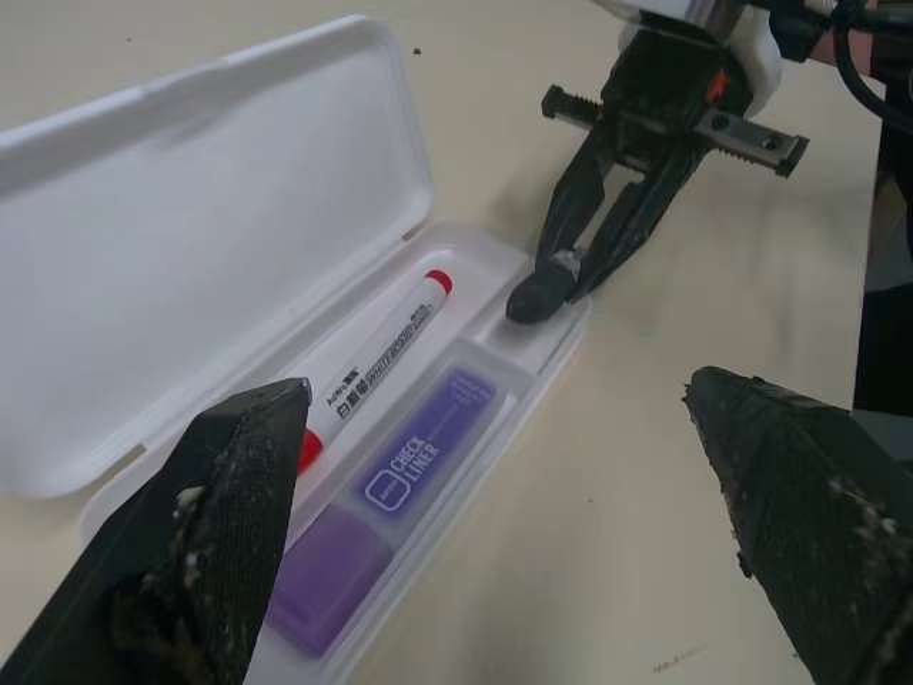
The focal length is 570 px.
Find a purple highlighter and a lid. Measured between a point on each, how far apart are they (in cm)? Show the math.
Purple highlighter: pixel (337, 560), depth: about 16.9 cm
Lid: pixel (186, 213), depth: about 17.7 cm
Difference across the image: about 11.6 cm
Depth difference = 17.7 - 16.9 = 0.8 cm
Total distance = sqrt(difference across the image^2 + depth difference^2) = sqrt(11.6^2 + 0.8^2) = 11.6 cm
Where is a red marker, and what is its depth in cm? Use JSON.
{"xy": [353, 384], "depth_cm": 20.9}
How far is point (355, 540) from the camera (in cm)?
17.2
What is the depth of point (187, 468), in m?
0.067
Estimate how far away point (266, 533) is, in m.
0.080
